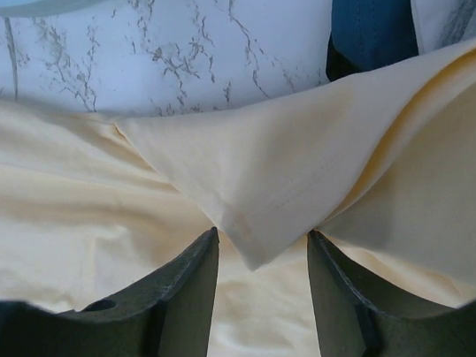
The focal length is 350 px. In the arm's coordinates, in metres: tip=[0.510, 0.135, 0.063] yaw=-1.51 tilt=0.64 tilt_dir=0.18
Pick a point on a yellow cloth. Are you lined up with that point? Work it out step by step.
Yellow cloth: pixel (416, 159)
Going straight down, the gripper lands at: (262, 236)
Error right in the image ≈ 0.066 m
Error up in the image ≈ 0.033 m
Image right, in the arm's axes = (cos(yaw), sin(yaw)) = (cos(-1.51), sin(-1.51)) = (0.061, -0.998)
Image up, in the arm's axes = (-sin(yaw), cos(yaw)) = (0.998, 0.061)
Move = error right × image right + error up × image up = 0.066 × (0.061, -0.998) + 0.033 × (0.998, 0.061) = (0.037, -0.064) m
New position = tip + move = (0.510, 0.135) + (0.037, -0.064) = (0.547, 0.071) m
Distance to move = √(0.037² + (-0.064)²) = 0.074 m
Lined up (within 0.02 m)? 0.074 ≥ 0.02, so no
